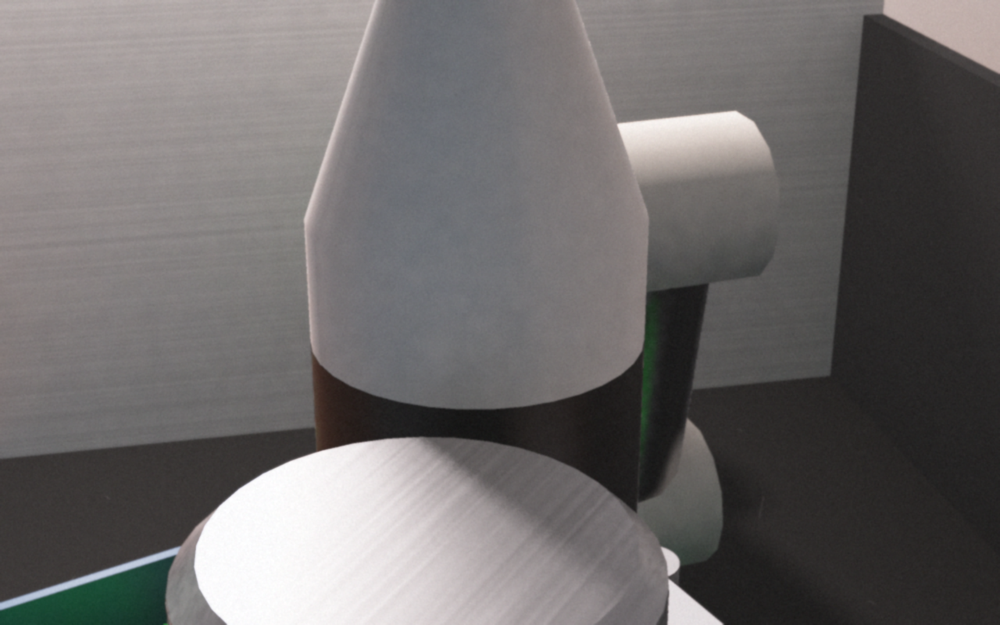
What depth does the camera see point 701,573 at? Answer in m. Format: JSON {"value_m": 1.299}
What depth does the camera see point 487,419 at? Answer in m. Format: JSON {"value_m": 0.258}
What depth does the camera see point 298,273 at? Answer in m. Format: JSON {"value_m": 1.469}
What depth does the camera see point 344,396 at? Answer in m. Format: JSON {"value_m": 0.267}
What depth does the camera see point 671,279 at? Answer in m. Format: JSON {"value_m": 0.903}
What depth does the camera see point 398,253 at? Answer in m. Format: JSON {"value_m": 0.250}
